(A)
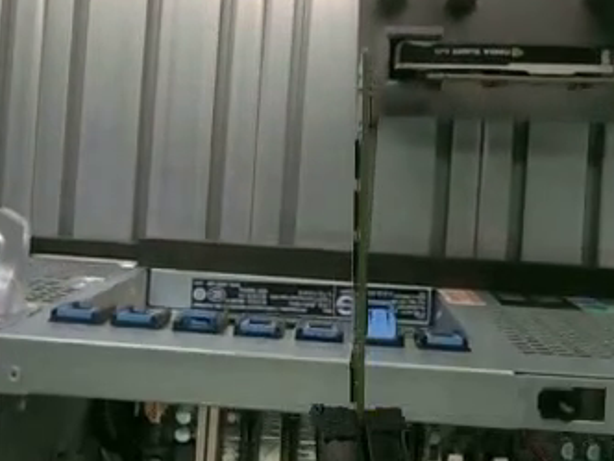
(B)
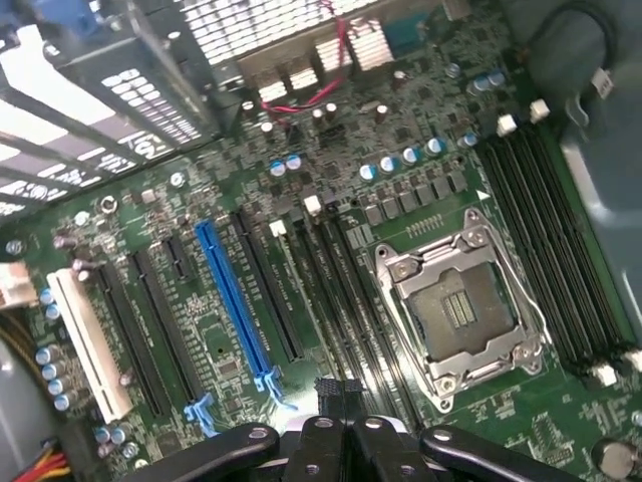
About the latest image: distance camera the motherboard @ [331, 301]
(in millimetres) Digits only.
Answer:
221
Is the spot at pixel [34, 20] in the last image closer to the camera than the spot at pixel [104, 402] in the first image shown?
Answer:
Yes
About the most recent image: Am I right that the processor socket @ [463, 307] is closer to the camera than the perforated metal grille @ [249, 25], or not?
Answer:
No
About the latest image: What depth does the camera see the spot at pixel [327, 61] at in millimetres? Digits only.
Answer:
199
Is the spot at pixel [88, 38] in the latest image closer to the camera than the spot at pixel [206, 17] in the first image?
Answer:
Yes
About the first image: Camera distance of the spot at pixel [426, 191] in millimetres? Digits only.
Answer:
382
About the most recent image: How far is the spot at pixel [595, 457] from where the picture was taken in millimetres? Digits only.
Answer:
226
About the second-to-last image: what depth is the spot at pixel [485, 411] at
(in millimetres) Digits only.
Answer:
219
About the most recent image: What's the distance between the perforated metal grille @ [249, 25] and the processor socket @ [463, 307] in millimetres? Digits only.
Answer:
181
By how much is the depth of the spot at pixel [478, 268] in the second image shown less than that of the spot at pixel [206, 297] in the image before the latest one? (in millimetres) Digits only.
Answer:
151
